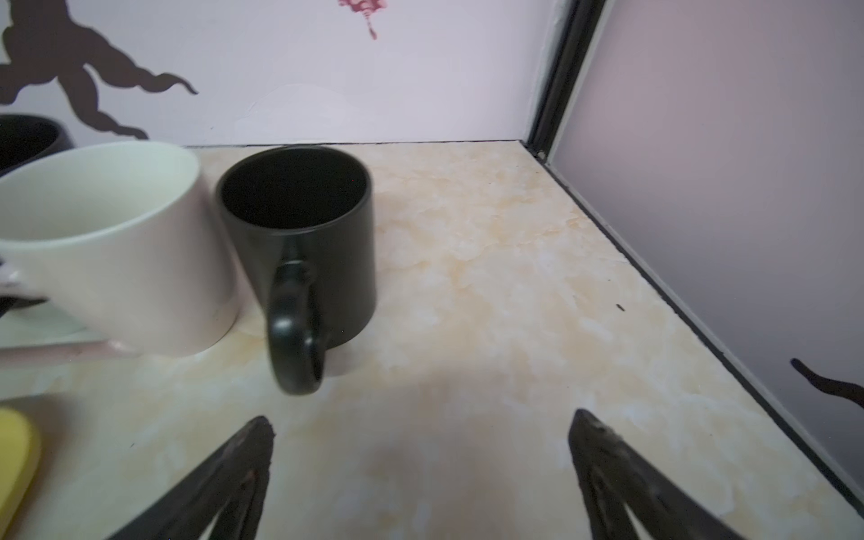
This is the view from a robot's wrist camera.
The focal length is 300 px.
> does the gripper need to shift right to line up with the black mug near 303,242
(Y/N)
N.
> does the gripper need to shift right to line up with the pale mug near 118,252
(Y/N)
N.
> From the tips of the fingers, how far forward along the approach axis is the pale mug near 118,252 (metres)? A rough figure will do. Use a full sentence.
Looking down the gripper's axis, the fingertips are behind the pale mug near 118,252 by 0.05 m.
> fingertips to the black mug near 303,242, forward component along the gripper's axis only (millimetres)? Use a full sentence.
The black mug near 303,242 lies ahead of the gripper tips, along the gripper axis, by 69 mm.
